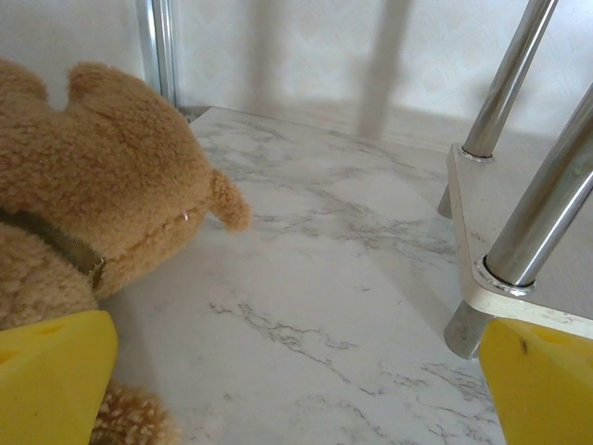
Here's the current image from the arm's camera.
What depth would a depth sensor at the camera report for the brown teddy bear at (84, 185)? Use mm. Answer in JSON. -> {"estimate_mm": 174}
What depth would a depth sensor at the camera report for the point at (31, 39)? Use mm. Answer in JSON. -> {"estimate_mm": 305}
What depth would a depth sensor at the camera report for the point at (378, 261)? Use mm. Answer in JSON. -> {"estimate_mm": 292}
What depth would a depth sensor at the camera report for the point at (265, 328)? Use mm. Answer in JSON. -> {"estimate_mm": 230}
What depth would a depth sensor at the camera report for the point at (443, 302)? Use mm. Answer in JSON. -> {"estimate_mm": 265}
What depth would a depth sensor at the camera report for the point at (584, 279)? Use mm. Answer in JSON. -> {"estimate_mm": 202}
Please compute the straight-line distance between the brown teddy bear at (84, 185) and the point at (443, 302). Use mm. Answer in JSON. -> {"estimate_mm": 242}
